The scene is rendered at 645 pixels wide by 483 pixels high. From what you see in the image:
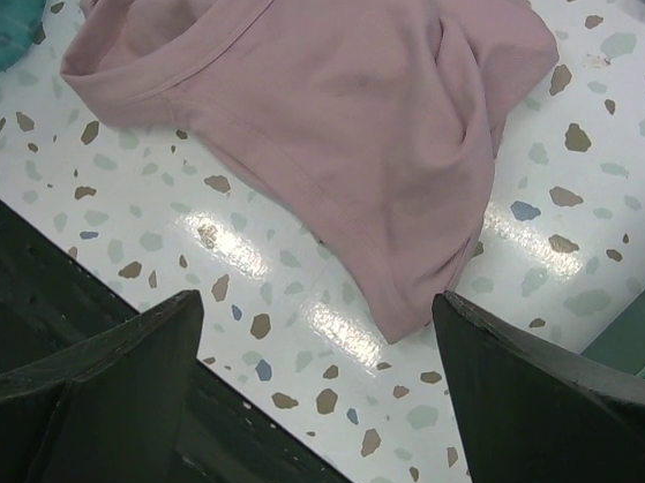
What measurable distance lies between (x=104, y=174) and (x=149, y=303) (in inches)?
4.18

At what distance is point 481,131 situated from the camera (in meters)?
0.24

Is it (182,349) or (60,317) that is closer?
(182,349)

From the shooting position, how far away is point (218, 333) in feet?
1.08

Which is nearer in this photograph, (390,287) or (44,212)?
(390,287)

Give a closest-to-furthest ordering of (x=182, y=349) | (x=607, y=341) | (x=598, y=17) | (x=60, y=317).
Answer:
(x=182, y=349) < (x=607, y=341) < (x=598, y=17) < (x=60, y=317)

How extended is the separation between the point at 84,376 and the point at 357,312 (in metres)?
0.25

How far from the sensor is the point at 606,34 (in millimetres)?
289

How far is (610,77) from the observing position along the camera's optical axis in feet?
0.94

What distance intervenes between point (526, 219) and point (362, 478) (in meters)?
0.21

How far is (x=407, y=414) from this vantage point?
307 mm

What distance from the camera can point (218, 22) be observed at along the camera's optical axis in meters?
0.28

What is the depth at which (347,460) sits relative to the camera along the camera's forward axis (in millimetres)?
313

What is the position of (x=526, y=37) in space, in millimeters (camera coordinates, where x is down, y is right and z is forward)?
(-121, 121, 267)

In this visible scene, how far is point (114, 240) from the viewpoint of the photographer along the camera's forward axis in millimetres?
346

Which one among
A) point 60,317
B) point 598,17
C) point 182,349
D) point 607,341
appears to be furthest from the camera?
point 60,317

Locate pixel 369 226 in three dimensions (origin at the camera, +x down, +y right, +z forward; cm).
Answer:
(-1.0, 3.1, 30.1)

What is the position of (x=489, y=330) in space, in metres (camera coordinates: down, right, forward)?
(0.020, 0.038, 0.104)

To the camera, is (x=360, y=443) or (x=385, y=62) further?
(x=360, y=443)

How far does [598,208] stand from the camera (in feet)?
0.94

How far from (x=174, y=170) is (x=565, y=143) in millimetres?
272

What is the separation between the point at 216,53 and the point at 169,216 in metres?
0.12
